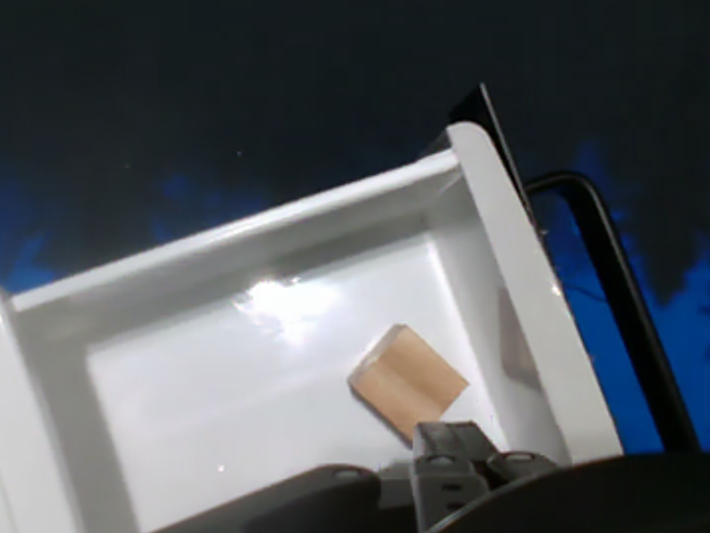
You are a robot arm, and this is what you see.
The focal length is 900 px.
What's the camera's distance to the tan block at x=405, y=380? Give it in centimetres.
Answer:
Estimated at 31.7 cm.
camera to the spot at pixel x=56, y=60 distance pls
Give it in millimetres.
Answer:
It's about 446 mm away.
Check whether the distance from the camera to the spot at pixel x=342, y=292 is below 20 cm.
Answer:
Nope.
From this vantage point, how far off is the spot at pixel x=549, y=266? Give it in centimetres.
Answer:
26.9 cm from the camera.
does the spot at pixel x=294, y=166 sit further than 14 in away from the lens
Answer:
Yep.
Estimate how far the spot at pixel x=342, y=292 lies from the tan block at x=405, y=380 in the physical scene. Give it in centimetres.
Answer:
~4.8 cm
